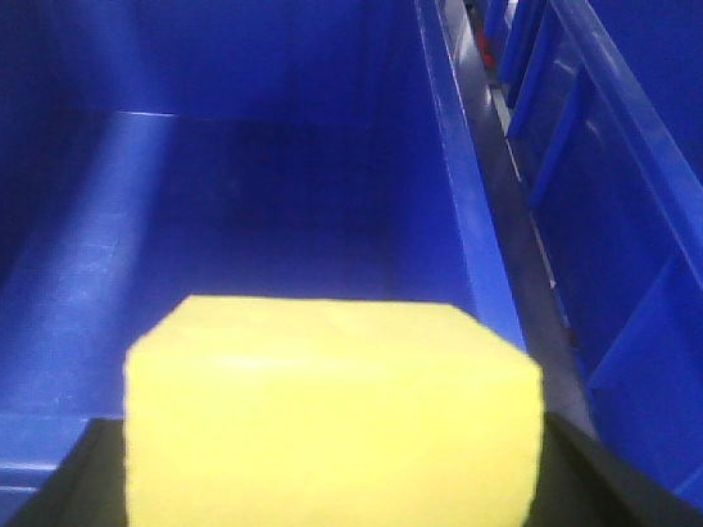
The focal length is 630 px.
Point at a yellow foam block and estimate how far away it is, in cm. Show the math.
Position in the image: (332, 462)
Endpoints: (126, 455), (539, 455)
Size in the image = 539 − 126 = 413 px
True size ≈ 5.0 cm
Depth = focal length × true size / size in the image = 630 × 5.0 / 413 = 7.6 cm
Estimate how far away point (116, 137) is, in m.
0.573
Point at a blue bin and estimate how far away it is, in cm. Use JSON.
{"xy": [3, 437], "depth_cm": 21.1}
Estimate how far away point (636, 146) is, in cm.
36.7
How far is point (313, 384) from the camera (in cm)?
7.4
